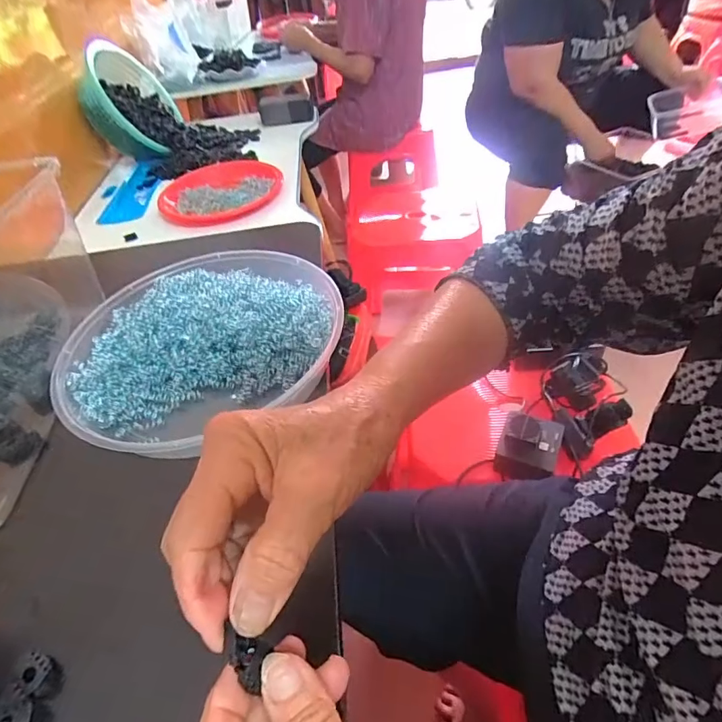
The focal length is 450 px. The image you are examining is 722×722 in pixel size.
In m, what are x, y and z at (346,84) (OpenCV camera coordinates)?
(-0.047, -0.898, 1.469)

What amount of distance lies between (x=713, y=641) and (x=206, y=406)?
33.6 cm

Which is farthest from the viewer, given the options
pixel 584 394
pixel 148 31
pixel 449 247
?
pixel 148 31

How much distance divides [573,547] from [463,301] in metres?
0.18

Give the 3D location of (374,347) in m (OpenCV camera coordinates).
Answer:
(0.031, -0.030, 1.028)

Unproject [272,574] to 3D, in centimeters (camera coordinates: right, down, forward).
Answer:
(-3.4, 8.1, 17.3)

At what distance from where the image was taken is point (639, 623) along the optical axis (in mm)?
234

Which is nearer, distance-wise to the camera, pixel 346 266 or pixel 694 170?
pixel 694 170

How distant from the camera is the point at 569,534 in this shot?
1.040ft

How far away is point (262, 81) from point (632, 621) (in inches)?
58.78

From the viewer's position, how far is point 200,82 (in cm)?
131.3

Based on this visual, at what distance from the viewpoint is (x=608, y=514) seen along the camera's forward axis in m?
0.30

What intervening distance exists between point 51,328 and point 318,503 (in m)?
0.41

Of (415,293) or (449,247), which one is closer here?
(449,247)

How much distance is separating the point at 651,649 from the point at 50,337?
523mm

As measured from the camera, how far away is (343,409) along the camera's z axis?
0.20 metres

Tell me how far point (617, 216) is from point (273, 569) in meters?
0.25

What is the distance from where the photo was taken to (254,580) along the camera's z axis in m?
0.17

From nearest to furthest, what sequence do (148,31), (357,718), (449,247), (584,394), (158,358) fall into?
(158,358), (584,394), (357,718), (449,247), (148,31)

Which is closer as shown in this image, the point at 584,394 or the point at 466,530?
the point at 466,530

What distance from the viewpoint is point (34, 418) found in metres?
0.38

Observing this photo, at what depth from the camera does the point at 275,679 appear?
177 mm

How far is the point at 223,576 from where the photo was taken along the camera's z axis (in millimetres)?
193
